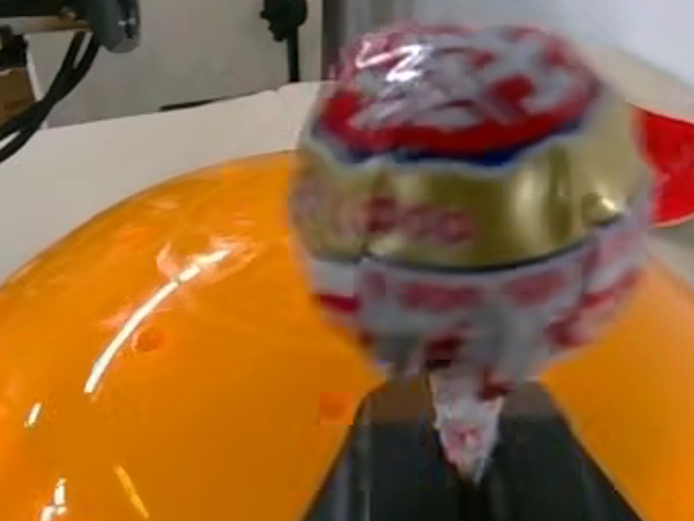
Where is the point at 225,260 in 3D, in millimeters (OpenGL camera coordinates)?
(-22, 0, -146)

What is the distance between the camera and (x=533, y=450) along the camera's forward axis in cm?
6.7

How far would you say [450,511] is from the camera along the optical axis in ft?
0.206

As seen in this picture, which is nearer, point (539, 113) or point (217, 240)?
point (539, 113)

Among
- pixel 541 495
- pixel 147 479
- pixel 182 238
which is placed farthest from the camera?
pixel 182 238

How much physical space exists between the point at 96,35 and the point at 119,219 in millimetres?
133

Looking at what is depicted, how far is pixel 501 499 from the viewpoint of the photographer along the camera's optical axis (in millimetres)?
64

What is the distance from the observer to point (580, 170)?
2.57 inches

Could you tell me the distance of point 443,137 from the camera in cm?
6.5

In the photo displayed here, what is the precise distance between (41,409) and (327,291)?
0.071 metres

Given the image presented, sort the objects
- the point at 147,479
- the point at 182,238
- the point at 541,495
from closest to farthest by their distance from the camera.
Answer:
1. the point at 541,495
2. the point at 147,479
3. the point at 182,238

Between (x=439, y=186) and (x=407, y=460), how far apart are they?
0.023 meters

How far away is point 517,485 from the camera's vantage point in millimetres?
64

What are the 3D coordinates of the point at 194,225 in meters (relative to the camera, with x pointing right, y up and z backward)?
(-0.029, 0.007, -0.160)

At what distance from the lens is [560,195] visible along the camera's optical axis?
65 millimetres

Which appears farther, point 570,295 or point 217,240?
point 217,240

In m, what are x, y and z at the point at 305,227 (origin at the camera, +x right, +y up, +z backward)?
(-0.004, 0.003, -0.076)

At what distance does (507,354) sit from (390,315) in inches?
0.43

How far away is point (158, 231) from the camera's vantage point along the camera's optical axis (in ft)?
0.529

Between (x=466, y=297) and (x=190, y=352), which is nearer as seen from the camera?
(x=466, y=297)

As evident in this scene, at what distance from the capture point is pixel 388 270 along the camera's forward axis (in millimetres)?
69
